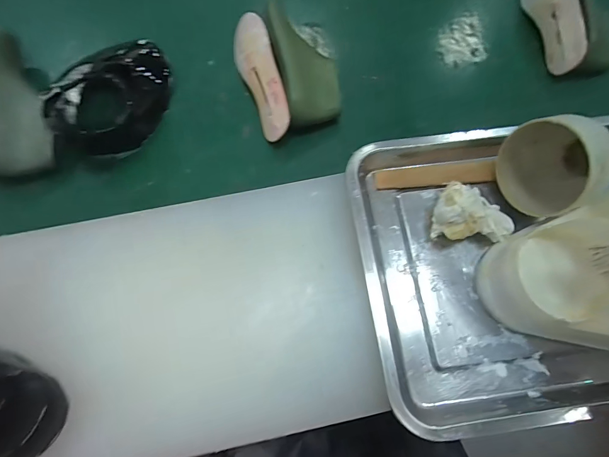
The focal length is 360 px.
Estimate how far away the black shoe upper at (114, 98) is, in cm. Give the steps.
Opposite edges: (42, 97), (171, 97)
Physical size ~ 16.1 cm
Apparent size = 171 - 42 = 129 px
Depth = focal length * physical size / apparent size = 360 * 16.1 / 129 = 44.9 cm
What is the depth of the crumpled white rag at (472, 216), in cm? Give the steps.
Opposite edges: (429, 226), (514, 226)
Physical size ~ 8.5 cm
Apparent size = 514 - 429 = 85 px
Depth = focal length * physical size / apparent size = 360 * 8.5 / 85 = 36.0 cm
